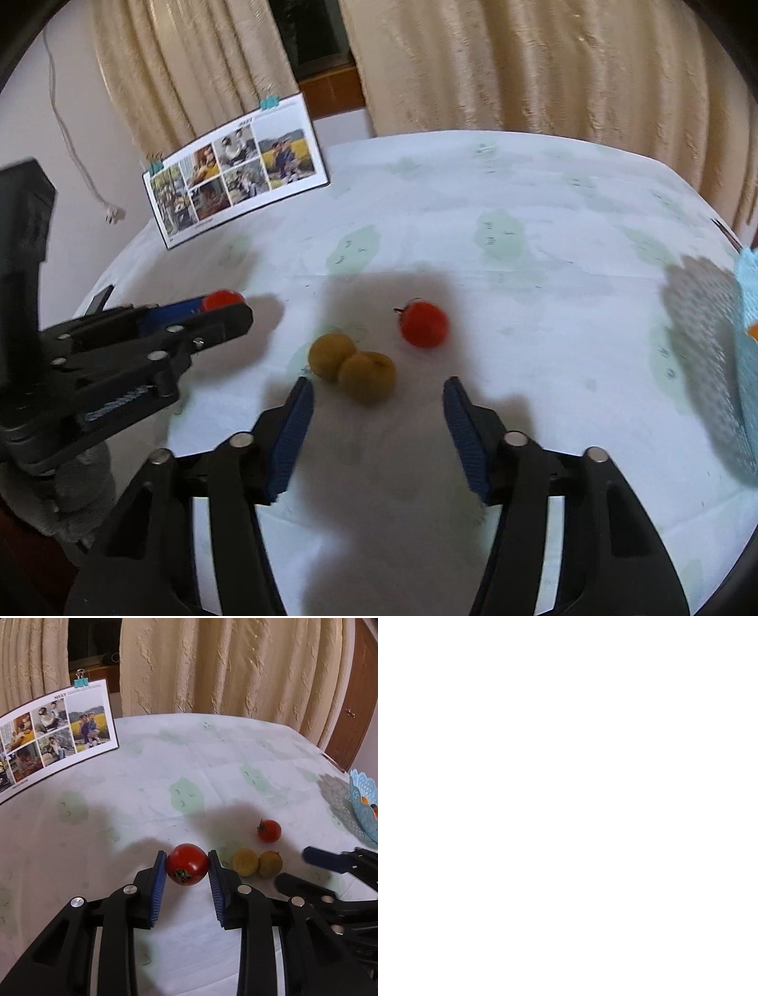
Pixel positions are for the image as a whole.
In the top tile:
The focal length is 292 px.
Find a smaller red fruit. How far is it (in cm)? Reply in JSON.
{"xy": [423, 324], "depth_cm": 15.3}
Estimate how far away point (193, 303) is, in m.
0.151
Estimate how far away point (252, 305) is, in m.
0.228
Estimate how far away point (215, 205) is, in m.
0.369
